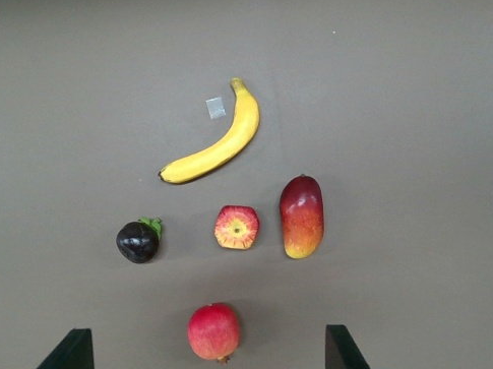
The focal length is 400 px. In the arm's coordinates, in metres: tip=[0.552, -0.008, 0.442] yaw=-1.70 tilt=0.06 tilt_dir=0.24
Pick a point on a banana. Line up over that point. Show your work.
Banana: pixel (189, 167)
Going straight down, the gripper lands at: (236, 220)
Offset right in the image ≈ -0.066 m
Offset up in the image ≈ 0.077 m
Image right, in the arm's axes = (cos(yaw), sin(yaw)) = (cos(-1.70), sin(-1.70)) = (-0.129, -0.992)
Image up, in the arm's axes = (-sin(yaw), cos(yaw)) = (0.992, -0.129)
Move = offset right × image right + offset up × image up = -0.066 × (-0.129, -0.992) + 0.077 × (0.992, -0.129) = (0.085, 0.056) m
New position = tip + move = (0.552, -0.008) + (0.085, 0.056) = (0.637, 0.048) m
Distance to move = √(0.085² + 0.056²) = 0.102 m
Lined up before moving (within 0.02 m)? 0.102 ≥ 0.02, so no
